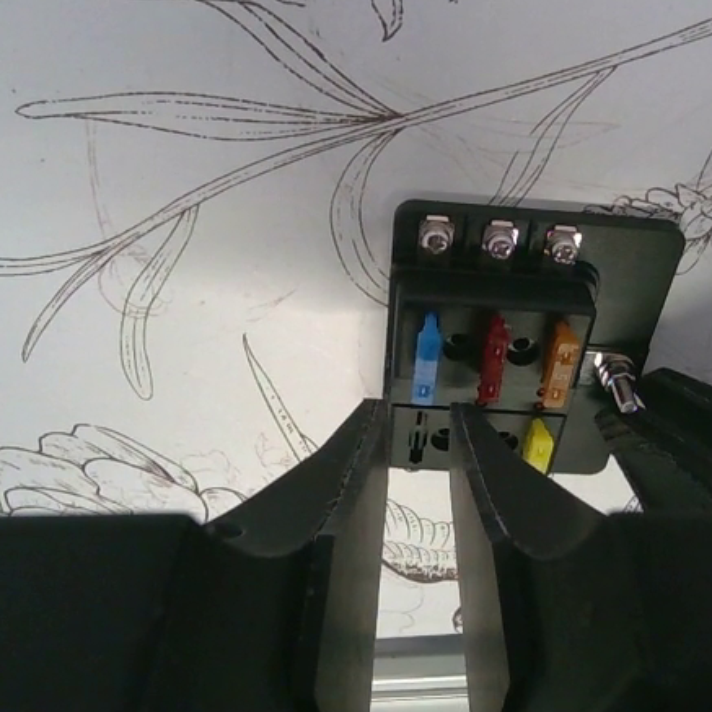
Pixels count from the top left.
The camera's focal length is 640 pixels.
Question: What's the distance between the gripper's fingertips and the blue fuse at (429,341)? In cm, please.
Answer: 1.9 centimeters.

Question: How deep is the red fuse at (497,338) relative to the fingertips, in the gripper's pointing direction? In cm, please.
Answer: 1.2 centimeters.

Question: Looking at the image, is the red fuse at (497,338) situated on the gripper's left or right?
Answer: Right.

